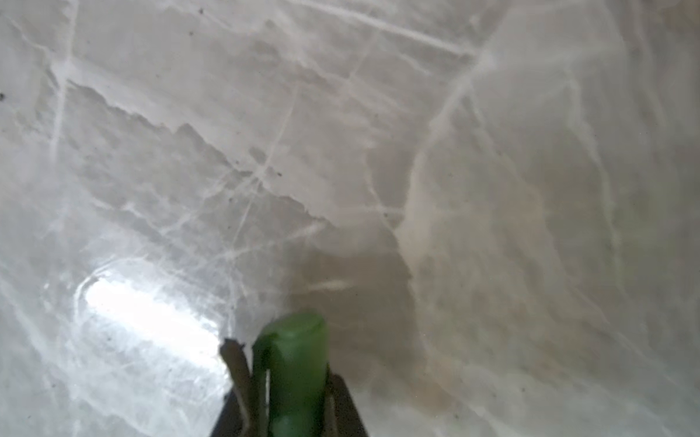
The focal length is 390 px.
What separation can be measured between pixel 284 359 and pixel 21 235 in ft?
0.263

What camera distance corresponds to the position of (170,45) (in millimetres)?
90

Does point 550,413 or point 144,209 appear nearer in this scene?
point 144,209

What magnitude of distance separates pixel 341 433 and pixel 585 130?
86 mm

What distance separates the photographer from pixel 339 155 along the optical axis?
0.100m

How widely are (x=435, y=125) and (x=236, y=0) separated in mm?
57

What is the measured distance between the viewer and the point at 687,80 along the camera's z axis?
4.10 inches

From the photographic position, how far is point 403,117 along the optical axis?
100 millimetres

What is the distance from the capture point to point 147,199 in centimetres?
9.8

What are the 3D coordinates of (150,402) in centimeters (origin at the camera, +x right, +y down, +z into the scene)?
(-5.8, 5.0, 11.1)

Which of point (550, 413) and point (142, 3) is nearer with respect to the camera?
point (142, 3)

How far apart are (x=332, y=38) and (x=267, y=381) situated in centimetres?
7.8

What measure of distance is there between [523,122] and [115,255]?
110 mm

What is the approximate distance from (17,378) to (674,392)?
0.591 feet

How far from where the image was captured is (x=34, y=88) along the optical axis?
88 millimetres

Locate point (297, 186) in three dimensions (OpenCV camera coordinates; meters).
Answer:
(-0.014, -0.008, 0.101)

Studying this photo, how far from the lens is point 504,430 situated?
0.399 ft

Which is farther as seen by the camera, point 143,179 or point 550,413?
point 550,413

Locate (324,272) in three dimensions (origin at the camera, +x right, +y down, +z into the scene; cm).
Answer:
(-0.8, 1.3, 10.7)

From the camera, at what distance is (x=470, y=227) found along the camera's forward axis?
0.108m

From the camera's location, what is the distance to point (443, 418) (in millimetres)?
119
